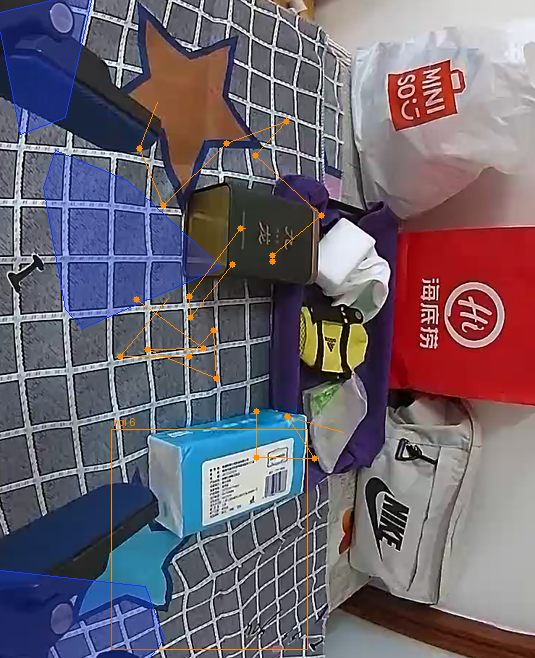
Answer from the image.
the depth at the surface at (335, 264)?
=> ~48.7 cm
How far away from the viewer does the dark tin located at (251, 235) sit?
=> ~37.1 cm
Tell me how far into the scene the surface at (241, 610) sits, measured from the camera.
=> ~48.2 cm
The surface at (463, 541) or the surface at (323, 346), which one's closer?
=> the surface at (323, 346)
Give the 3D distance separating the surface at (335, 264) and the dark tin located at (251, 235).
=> ~14.7 cm
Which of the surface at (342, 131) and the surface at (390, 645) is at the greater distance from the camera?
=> the surface at (390, 645)
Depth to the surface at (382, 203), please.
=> ~56.9 cm
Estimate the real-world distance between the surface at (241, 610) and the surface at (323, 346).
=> ~35.2 cm
